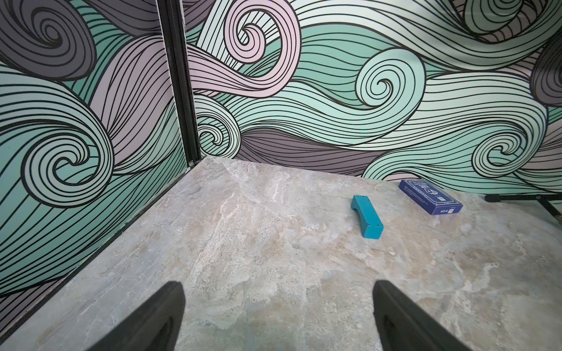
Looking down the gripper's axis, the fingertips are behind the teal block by 6.8 in.
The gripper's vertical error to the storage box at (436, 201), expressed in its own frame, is 4.3 in down.
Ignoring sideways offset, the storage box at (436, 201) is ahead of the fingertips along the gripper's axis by 9.5 in.
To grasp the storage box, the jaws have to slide right.
